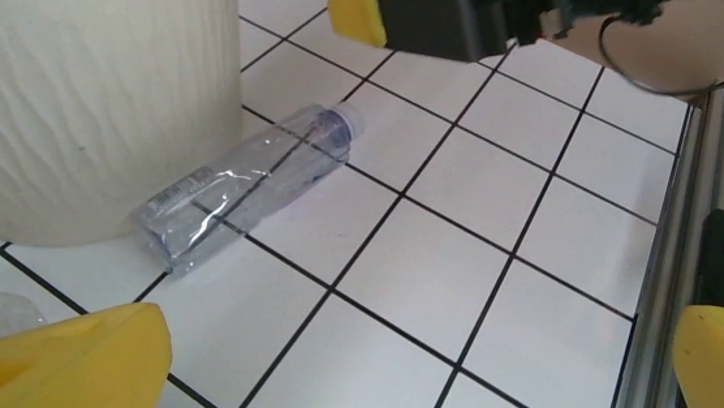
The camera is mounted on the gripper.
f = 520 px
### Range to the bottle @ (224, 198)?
37.3 centimetres.

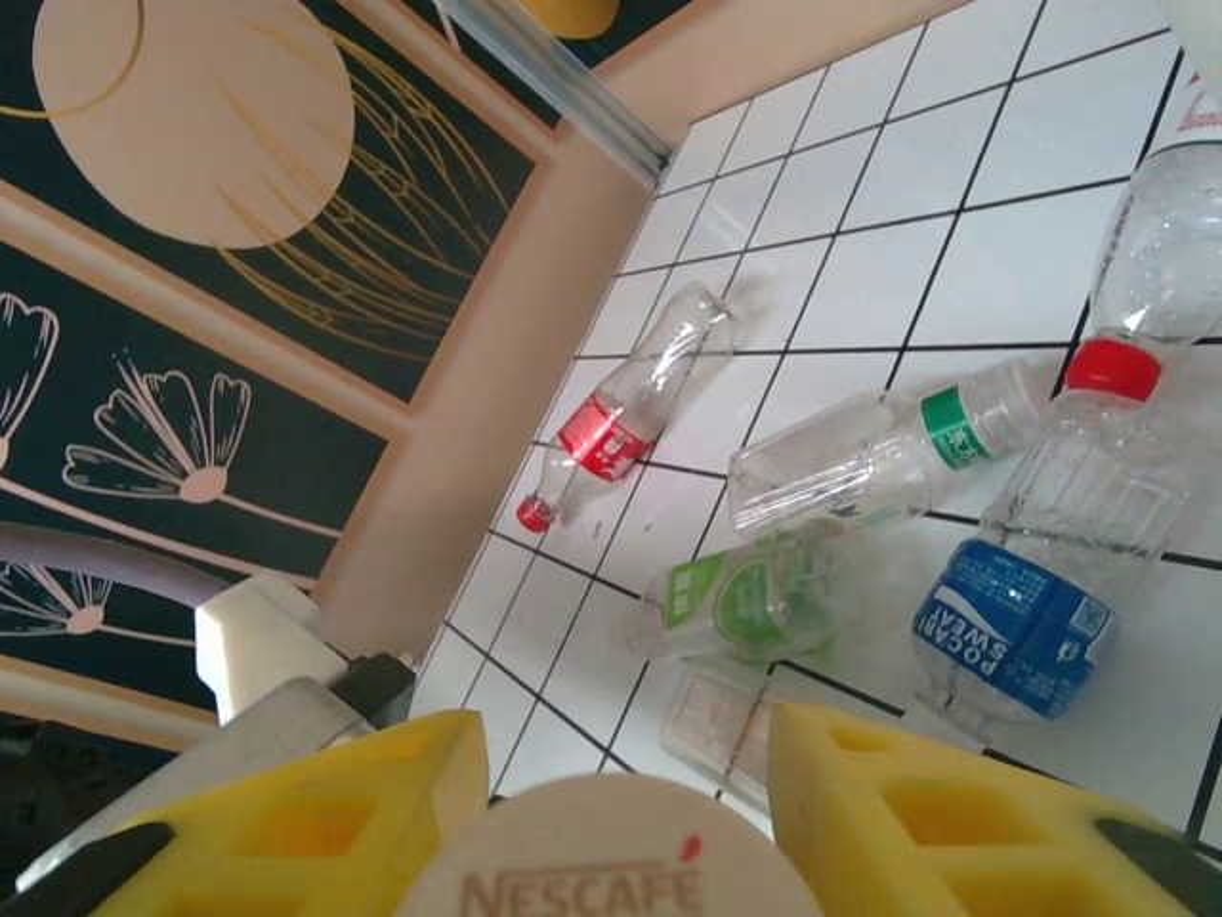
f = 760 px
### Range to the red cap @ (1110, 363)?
30.7 centimetres.

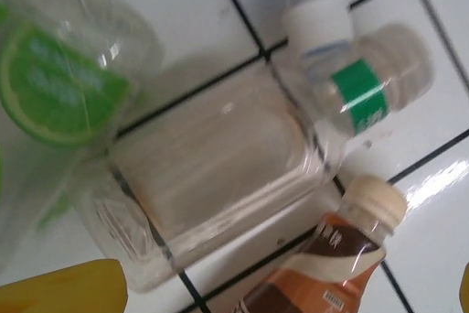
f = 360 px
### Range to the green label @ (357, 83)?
15.7 centimetres.

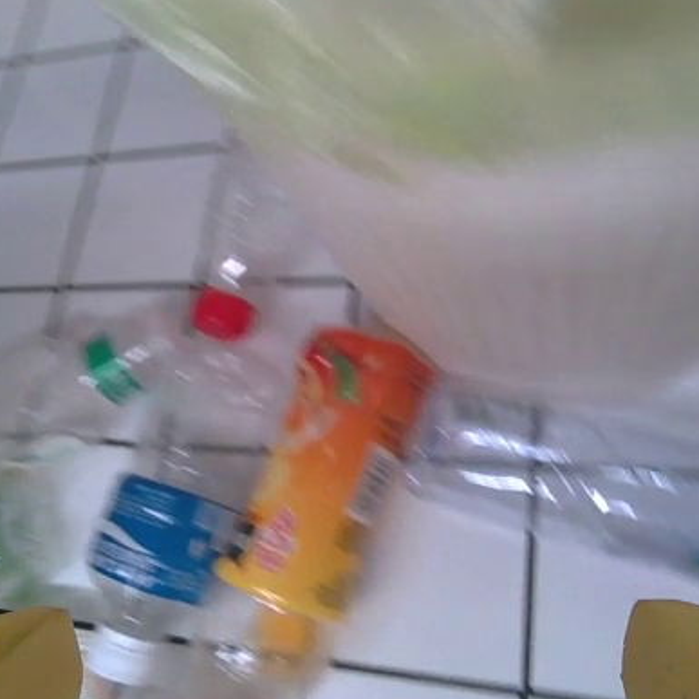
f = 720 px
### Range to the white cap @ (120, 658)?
31.8 centimetres.

